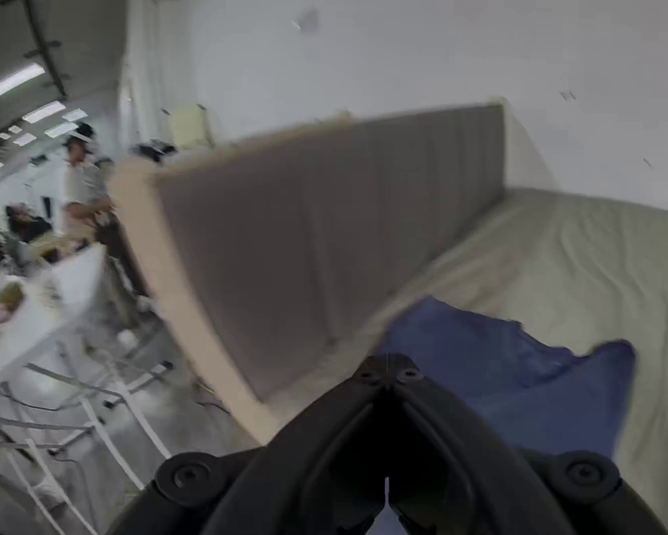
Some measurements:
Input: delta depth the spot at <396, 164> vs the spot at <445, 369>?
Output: Relative to the spot at <445, 369>, the spot at <396, 164> is further back by 3.2 in.
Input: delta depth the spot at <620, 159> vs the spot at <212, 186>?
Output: Relative to the spot at <212, 186>, the spot at <620, 159> is further back by 13.3 in.
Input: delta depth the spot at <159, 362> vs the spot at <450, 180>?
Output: Relative to the spot at <450, 180>, the spot at <159, 362> is further back by 26.6 in.
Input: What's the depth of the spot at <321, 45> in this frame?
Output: From where the picture was taken, the spot at <321, 45> is about 52.1 in away.
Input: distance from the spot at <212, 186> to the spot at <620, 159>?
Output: The direct distance between the spot at <212, 186> and the spot at <620, 159> works out to 48.0 in.
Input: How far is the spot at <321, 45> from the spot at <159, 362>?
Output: Going straight from the spot at <321, 45> to the spot at <159, 362> covers 75.5 in.
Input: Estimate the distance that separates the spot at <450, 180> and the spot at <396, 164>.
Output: A string stretched from the spot at <450, 180> to the spot at <396, 164> would measure 8.7 in.
